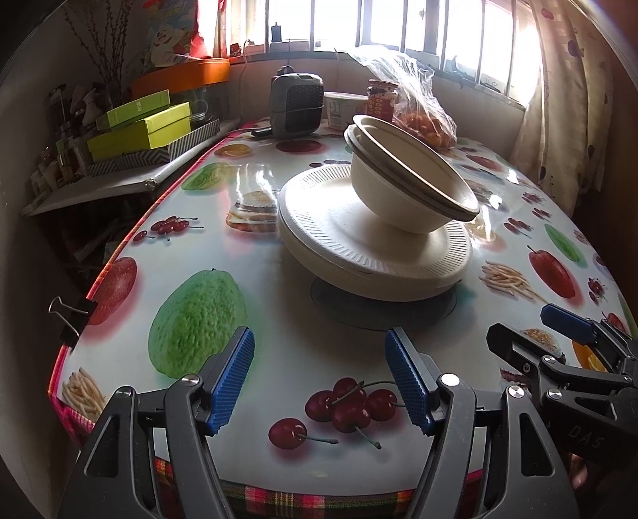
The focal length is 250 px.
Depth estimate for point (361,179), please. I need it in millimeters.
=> 172 millimeters
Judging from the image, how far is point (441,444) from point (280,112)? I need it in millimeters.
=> 486 millimeters
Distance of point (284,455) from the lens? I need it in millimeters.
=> 96 millimeters
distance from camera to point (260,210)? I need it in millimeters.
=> 246 millimeters
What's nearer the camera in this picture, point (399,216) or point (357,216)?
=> point (399,216)
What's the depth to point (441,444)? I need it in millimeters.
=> 45 millimeters
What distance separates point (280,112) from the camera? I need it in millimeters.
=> 385 millimeters
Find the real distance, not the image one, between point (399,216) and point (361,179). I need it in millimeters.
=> 40 millimeters
